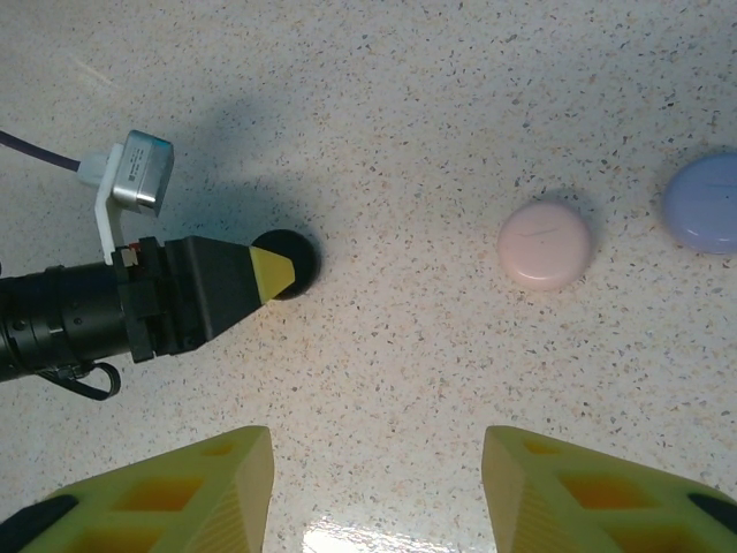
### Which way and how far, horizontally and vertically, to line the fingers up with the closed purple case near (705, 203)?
Right 157 mm / up 12 mm.

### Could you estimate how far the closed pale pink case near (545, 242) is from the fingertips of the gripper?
Approximately 180 mm.

